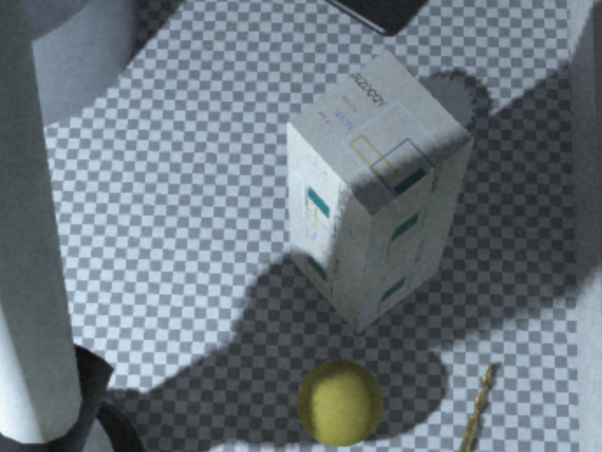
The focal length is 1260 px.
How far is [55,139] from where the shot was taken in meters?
0.929

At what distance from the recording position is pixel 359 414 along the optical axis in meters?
0.795

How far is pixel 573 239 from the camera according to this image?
35.29 inches

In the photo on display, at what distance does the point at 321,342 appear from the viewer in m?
0.867

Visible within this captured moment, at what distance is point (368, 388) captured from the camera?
0.802 m

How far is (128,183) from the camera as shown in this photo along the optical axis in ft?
3.001
